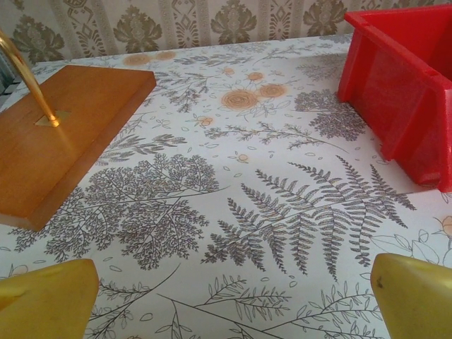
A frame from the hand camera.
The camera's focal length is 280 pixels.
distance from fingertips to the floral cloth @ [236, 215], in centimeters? 10.8 cm away.
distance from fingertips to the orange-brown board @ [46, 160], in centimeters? 20.8 cm away.
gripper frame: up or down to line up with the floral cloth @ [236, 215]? To aim directly at the floral cloth @ [236, 215], the end effector must shift, in its own frame, down.
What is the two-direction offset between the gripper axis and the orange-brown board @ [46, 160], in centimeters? The gripper should go 15.4 cm left and 2.0 cm down.
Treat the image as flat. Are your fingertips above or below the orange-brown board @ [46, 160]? In the image, the fingertips are below the orange-brown board @ [46, 160].
